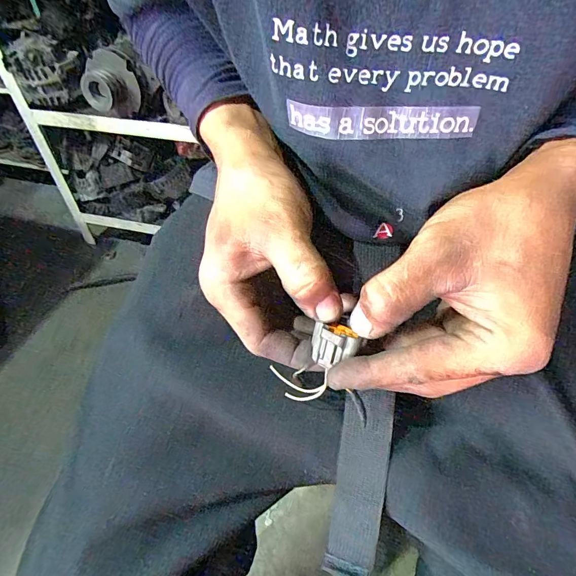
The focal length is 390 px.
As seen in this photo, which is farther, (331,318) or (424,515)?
(424,515)

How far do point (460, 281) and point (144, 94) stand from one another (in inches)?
38.64

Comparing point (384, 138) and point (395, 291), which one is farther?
point (384, 138)

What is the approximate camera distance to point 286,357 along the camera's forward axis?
23.0 centimetres

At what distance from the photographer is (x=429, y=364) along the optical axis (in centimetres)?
18.3

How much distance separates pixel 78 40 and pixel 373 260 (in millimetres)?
1154

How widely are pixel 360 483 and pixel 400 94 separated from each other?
0.237 m

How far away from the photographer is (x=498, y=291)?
0.561 feet

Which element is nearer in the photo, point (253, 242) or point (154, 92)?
point (253, 242)

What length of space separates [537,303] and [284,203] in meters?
0.127

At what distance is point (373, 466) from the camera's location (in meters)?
0.251

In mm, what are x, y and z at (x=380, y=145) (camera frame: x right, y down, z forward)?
(52, -80, 218)

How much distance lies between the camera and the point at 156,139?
111.6 centimetres

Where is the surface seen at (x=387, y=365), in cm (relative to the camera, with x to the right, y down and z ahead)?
(5.0, 3.9, 19.3)

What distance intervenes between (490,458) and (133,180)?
3.790ft

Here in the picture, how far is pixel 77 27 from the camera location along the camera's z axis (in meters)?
1.045

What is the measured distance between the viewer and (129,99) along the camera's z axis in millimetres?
929

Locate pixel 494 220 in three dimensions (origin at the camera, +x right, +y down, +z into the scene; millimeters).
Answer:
(94, -31, 176)

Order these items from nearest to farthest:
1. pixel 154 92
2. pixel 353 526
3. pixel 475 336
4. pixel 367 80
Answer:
pixel 475 336
pixel 367 80
pixel 353 526
pixel 154 92

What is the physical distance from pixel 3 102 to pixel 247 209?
2.045 metres

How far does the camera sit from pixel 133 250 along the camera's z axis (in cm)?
136.2

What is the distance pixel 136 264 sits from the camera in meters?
1.349

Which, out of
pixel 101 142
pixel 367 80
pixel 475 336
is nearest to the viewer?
pixel 475 336
